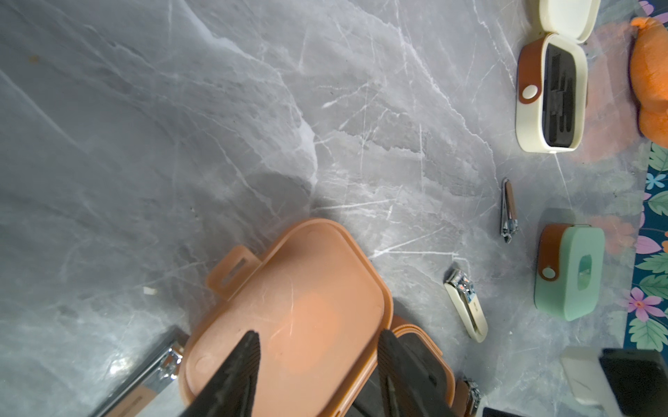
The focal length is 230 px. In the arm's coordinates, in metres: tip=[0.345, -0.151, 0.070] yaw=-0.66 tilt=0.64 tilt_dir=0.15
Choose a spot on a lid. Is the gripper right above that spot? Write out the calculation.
Lid: at (289, 310)
Going straight down, the gripper lands at: (290, 304)
Gap right in the image ≈ -0.001 m
Gap up in the image ≈ -0.003 m
Image right, in the arm's axes = (cos(yaw), sin(yaw)) = (cos(-0.66), sin(-0.66)) = (0.790, -0.613)
Image up, in the arm's axes = (-sin(yaw), cos(yaw)) = (0.613, 0.790)
Move = gap right × image right + gap up × image up = -0.001 × (0.790, -0.613) + (-0.003) × (0.613, 0.790) = (-0.003, -0.002) m
Goal = tip + move = (0.345, -0.151) + (-0.003, -0.002) = (0.342, -0.153) m
Length of the move = √((-0.003)² + (-0.002)²) = 0.004 m
Lined up (within 0.02 m)? 0.004 < 0.02, so yes
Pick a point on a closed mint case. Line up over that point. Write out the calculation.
Closed mint case: at (574, 267)
Going straight down, the gripper lands at: (290, 304)
Gap right in the image ≈ 0.346 m
Gap up in the image ≈ -0.017 m, after correcting for the viewing angle (in raw pixels, the point is above the landing spot)
Image right, in the arm's axes = (cos(yaw), sin(yaw)) = (cos(-0.66), sin(-0.66)) = (0.790, -0.613)
Image up, in the arm's axes = (-sin(yaw), cos(yaw)) = (0.613, 0.790)
Move = gap right × image right + gap up × image up = 0.346 × (0.790, -0.613) + (-0.017) × (0.613, 0.790) = (0.263, -0.226) m
Goal = tip + move = (0.345, -0.151) + (0.263, -0.226) = (0.608, -0.377) m
Length of the move = √(0.263² + (-0.226)²) = 0.347 m
Lined up already (within 0.02 m)? 0.347 ≥ 0.02, so no
